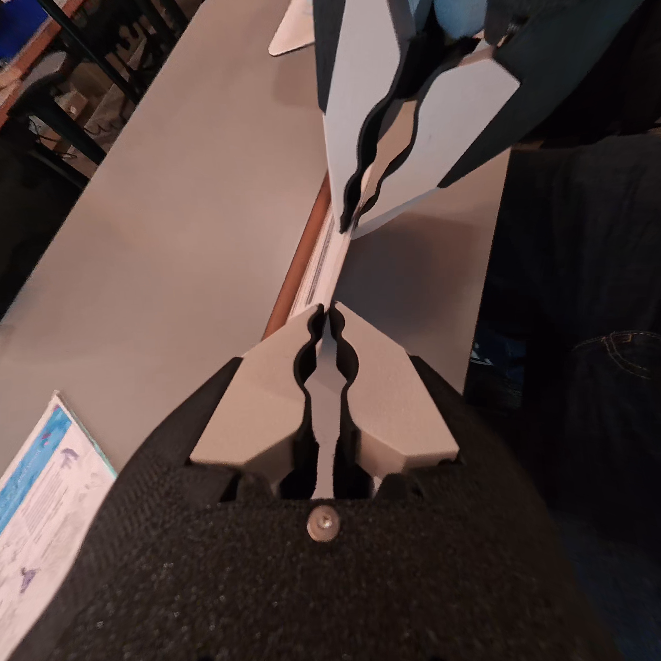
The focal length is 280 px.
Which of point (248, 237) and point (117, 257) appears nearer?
point (248, 237)

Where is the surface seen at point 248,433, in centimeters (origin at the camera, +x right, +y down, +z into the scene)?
(-2.1, 2.6, 7.0)

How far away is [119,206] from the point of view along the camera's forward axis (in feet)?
1.586

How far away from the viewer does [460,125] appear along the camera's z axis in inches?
4.04

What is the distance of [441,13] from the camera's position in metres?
0.102

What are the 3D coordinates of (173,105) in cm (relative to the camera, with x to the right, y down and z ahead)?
(-31.0, -44.5, 54.8)

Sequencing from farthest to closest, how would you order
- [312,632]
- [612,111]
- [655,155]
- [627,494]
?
[612,111] → [655,155] → [627,494] → [312,632]

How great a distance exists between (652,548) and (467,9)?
33.3 cm

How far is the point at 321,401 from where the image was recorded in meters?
0.224

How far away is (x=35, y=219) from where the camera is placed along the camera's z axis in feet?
2.499

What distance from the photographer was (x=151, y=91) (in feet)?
2.049

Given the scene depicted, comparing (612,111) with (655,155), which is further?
(612,111)

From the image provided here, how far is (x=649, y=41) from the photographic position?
70.8 cm

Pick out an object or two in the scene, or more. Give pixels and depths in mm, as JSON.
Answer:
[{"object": "grey table", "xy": [178, 214], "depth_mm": 401}]

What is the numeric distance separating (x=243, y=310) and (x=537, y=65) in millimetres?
264

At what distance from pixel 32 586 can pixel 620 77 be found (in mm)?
1509

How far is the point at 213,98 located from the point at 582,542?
753 millimetres

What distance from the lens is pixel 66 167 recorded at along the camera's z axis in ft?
5.124
